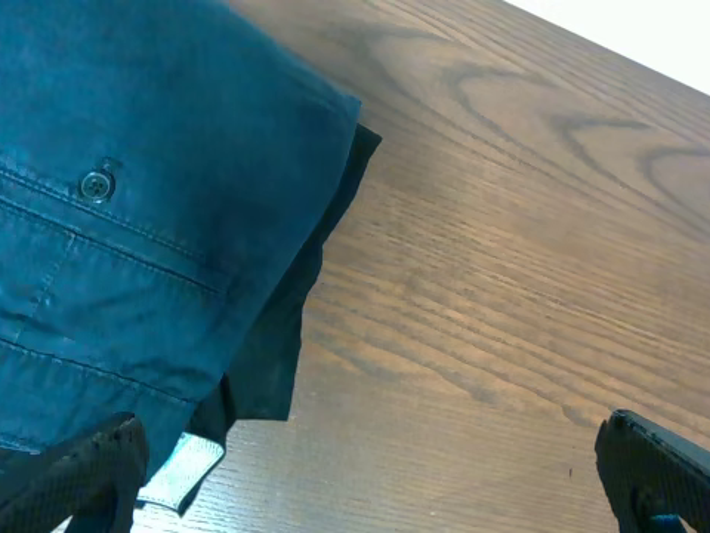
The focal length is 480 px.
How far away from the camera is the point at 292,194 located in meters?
0.242

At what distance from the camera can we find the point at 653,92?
45.5 cm

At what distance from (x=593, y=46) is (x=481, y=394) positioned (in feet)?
1.130

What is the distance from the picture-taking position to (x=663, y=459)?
73 millimetres

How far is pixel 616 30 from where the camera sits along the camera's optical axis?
418 millimetres

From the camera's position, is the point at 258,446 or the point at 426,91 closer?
the point at 258,446

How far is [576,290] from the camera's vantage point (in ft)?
1.297

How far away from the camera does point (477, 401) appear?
357 millimetres

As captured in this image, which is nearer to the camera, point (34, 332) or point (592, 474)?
point (34, 332)

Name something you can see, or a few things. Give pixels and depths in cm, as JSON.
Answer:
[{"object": "white tag", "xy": [179, 474], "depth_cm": 26.3}]

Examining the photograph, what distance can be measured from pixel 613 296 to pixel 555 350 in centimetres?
7.7

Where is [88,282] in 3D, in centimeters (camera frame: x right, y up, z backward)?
(-11.9, -0.7, -21.8)

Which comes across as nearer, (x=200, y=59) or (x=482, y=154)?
(x=200, y=59)

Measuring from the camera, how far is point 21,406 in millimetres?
212

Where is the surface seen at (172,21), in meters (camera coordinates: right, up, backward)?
(-0.086, 0.116, -0.230)

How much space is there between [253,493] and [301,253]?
158 millimetres

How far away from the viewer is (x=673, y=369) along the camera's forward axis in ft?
1.329

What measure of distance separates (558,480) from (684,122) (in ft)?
1.195
